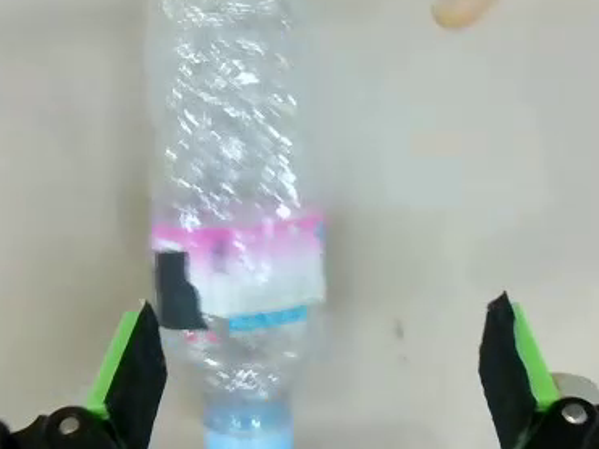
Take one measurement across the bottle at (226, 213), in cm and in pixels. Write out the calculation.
Physical size ≈ 5.0 cm
Opposite edges: (154, 215), (319, 211)
Size in the image = √((319 - 154)² + (215 - 211)²) = 165 px
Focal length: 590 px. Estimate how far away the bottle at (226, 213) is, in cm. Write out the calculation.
Depth = focal length × physical size / size in the image = 590 × 5.0 / 165 = 17.9 cm
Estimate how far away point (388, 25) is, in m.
0.220
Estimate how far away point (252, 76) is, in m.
0.170
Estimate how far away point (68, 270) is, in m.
0.209
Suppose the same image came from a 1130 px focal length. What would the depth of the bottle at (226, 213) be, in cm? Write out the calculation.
Depth = focal length × physical size / size in the image = 1130 × 5.0 / 165 = 34.2 cm
